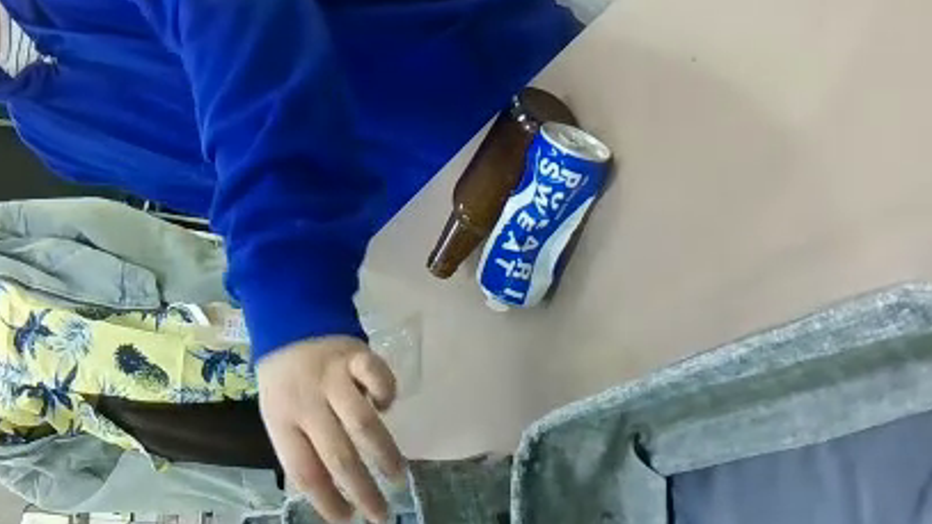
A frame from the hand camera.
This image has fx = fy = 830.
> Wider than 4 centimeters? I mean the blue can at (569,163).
Yes.
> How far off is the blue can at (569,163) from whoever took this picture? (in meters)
0.53
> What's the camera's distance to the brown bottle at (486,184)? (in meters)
0.62
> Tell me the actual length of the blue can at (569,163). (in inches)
6
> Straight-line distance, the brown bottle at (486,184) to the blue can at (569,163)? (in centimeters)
10
